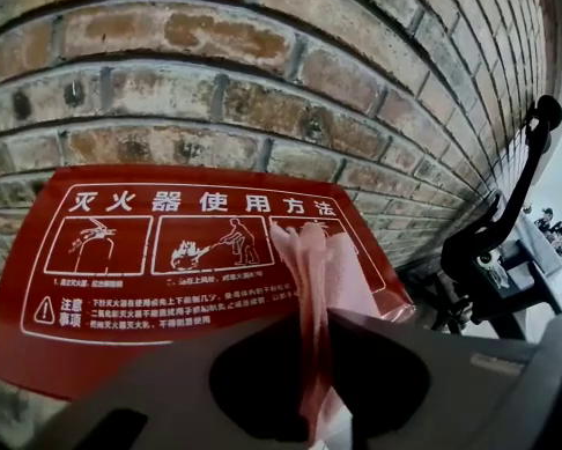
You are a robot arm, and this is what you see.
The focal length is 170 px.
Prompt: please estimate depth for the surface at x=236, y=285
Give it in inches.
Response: 4.3

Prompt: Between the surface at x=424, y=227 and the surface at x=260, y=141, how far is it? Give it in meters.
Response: 0.681

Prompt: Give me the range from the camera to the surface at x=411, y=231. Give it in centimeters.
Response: 52.4

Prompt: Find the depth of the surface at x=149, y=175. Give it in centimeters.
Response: 14.6

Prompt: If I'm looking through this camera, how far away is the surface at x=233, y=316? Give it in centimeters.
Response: 9.7

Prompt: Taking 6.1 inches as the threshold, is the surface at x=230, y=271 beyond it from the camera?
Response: No

